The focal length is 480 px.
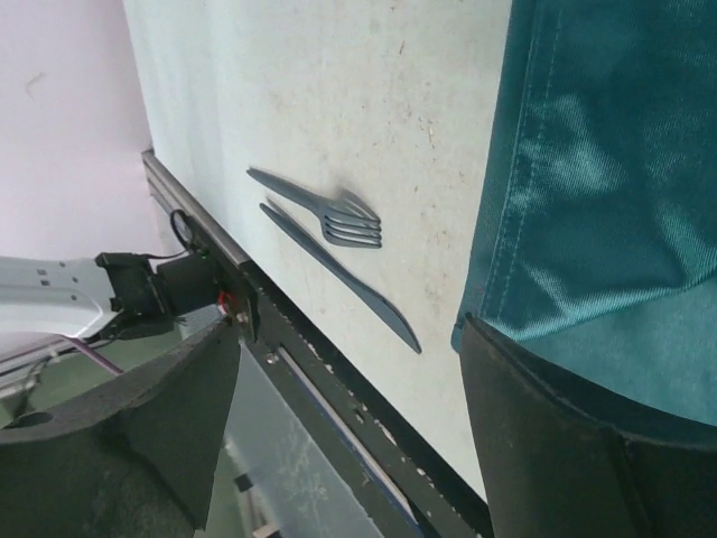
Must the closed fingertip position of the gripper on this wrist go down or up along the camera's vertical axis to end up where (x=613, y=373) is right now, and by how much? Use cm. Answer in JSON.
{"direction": "down", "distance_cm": 2.0}

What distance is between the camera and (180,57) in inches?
18.05

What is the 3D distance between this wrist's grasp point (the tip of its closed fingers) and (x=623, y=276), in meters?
0.088

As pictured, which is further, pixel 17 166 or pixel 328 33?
pixel 17 166

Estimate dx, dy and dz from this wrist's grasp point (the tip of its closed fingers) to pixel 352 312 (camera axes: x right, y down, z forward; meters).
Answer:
(-0.001, 0.012, 0.180)

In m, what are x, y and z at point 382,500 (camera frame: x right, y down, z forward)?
(0.019, 0.182, 0.378)

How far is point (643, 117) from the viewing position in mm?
136

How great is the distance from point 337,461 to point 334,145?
288 mm

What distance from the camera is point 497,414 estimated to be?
0.111 meters

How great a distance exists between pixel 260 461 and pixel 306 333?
15.67 inches

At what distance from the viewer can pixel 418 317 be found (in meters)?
0.267

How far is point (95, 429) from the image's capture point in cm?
6.7

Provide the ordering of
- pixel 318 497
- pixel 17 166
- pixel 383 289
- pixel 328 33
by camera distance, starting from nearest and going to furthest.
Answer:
1. pixel 328 33
2. pixel 383 289
3. pixel 318 497
4. pixel 17 166

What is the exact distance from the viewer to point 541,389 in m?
0.090

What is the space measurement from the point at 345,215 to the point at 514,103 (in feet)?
0.441

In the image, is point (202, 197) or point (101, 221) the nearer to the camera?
point (202, 197)

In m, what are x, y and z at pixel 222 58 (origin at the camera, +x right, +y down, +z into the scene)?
(-0.108, -0.166, 0.378)

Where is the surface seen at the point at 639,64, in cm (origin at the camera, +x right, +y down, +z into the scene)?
(7.8, -5.7, 13.3)

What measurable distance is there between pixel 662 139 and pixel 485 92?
69mm

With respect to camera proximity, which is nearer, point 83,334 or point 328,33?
point 328,33

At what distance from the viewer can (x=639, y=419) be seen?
7.4 cm

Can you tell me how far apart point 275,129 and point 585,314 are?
0.813 feet

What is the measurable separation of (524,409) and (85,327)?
1.459ft

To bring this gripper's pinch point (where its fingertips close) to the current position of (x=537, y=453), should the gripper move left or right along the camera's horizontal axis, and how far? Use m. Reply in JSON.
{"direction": "right", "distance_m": 0.036}

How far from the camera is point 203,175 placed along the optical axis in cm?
52.0

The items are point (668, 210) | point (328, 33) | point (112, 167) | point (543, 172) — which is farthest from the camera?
point (112, 167)

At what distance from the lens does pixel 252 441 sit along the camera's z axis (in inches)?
28.25
